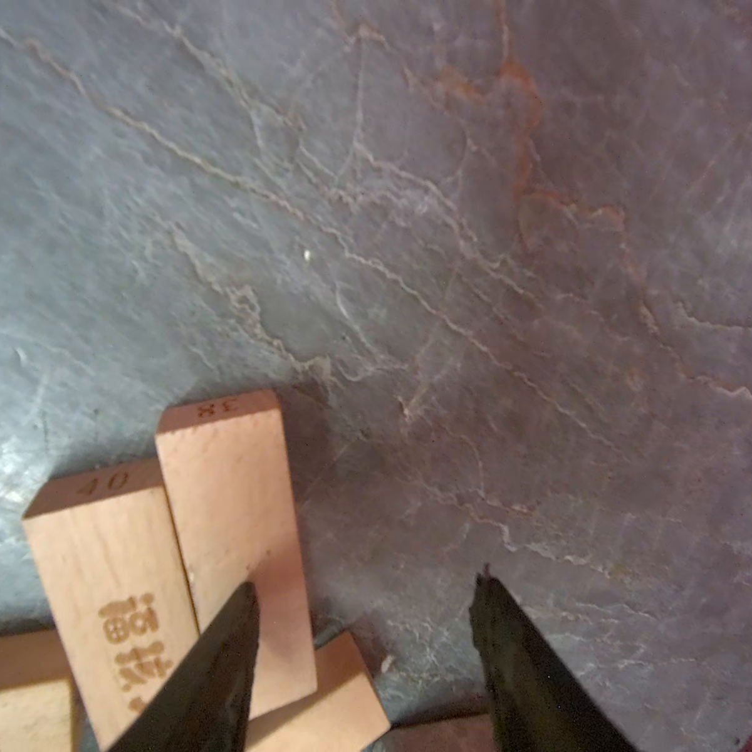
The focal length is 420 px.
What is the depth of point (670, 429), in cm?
15.7
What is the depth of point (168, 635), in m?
0.093
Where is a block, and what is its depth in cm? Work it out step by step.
Pixel: (221, 440)
Endpoints: (186, 567), (299, 545)
Size in the image = √((299 − 186)² + (567 − 545)²) = 115 px
Real size ≈ 2.5 cm
Depth = focal length × real size ÷ size in the image = 420 × 2.5 ÷ 115 = 9.1 cm
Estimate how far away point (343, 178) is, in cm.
9.7
